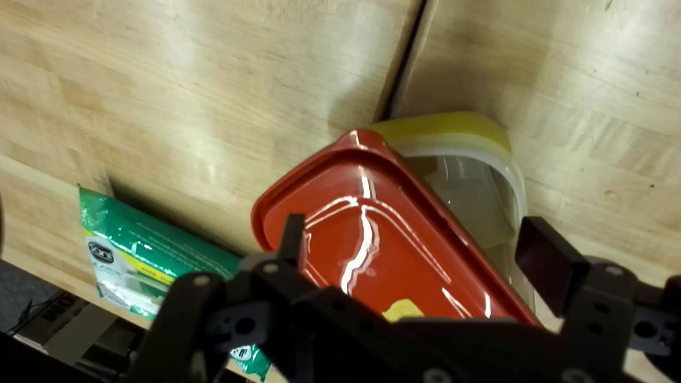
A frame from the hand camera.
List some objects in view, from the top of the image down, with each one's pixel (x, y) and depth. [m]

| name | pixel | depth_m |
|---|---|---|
| clear plastic container | [459, 140] | 0.187 |
| red plastic lid | [374, 232] | 0.199 |
| green snack package | [135, 256] | 0.369 |

